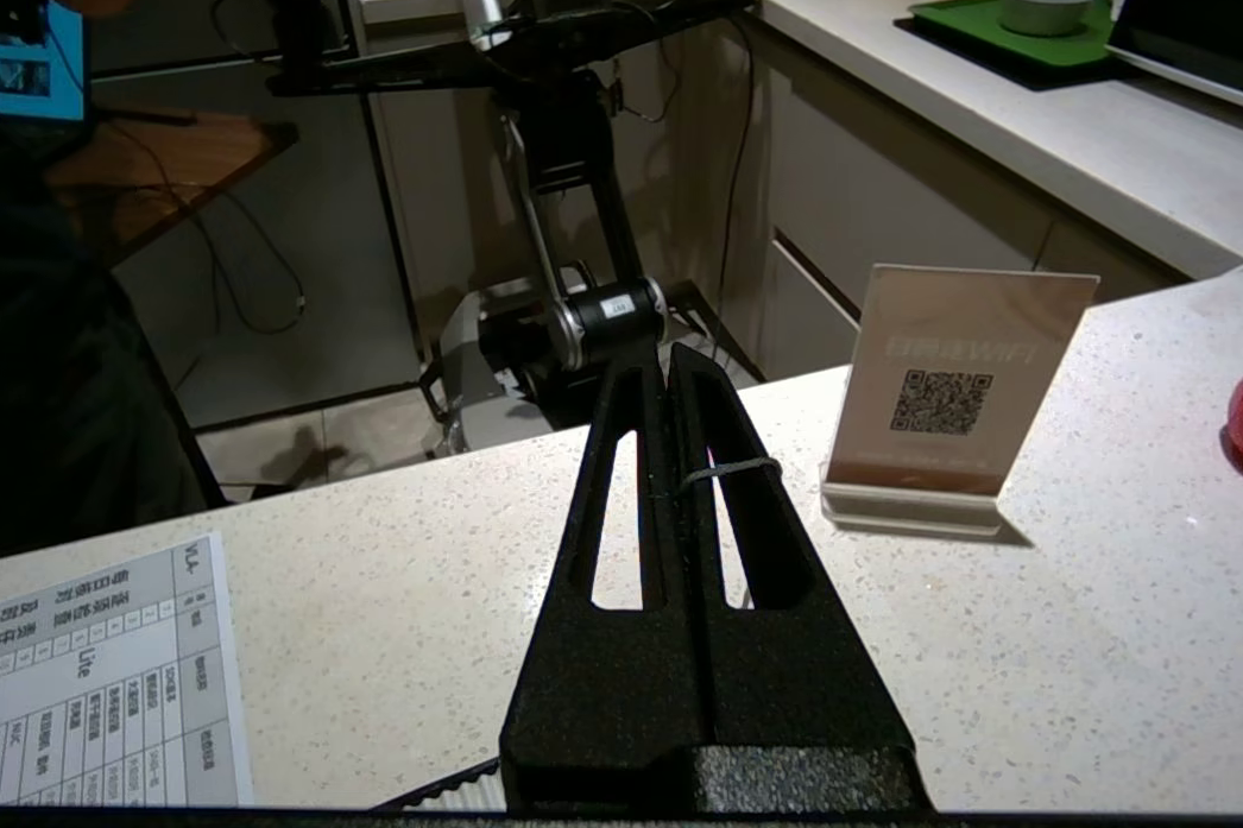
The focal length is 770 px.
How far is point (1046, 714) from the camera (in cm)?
36.3
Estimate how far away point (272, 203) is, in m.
1.49
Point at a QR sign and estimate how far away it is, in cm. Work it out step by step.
Position in the image: (942, 398)
Endpoints: (898, 400), (983, 405)
Apparent size = sqrt((983 - 898)^2 + (405 - 400)^2) = 85 px
Real size ≈ 4.4 cm
Distance = focal length * real size / apparent size = 770 * 4.4 / 85 = 39.9 cm
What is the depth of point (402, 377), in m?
1.85
